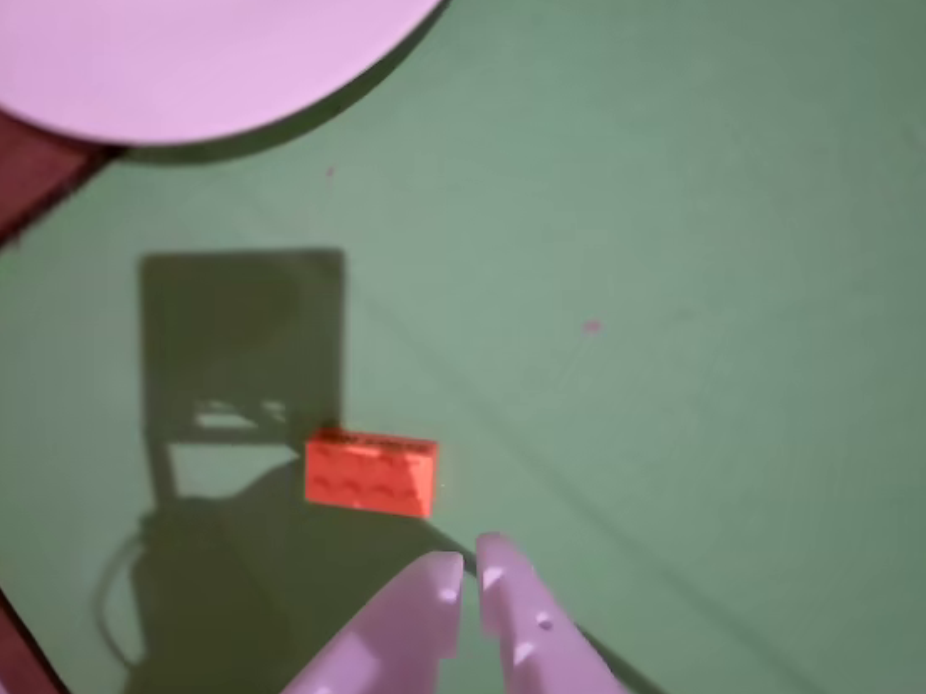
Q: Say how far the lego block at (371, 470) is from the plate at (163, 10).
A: It comes to 13.4 centimetres.
